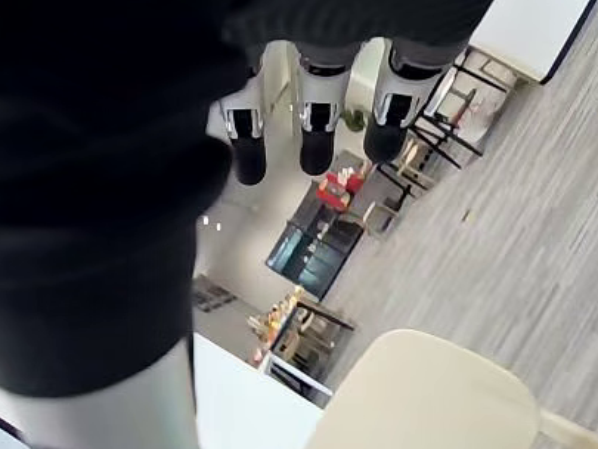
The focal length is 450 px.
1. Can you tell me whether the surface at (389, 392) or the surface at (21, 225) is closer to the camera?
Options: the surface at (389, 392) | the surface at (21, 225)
the surface at (21, 225)
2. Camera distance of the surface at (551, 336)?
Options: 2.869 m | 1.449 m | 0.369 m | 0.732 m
1.449 m
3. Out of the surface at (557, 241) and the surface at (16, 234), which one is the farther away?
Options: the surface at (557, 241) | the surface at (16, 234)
the surface at (557, 241)
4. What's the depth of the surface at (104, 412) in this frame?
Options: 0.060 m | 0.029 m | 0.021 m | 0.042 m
0.060 m
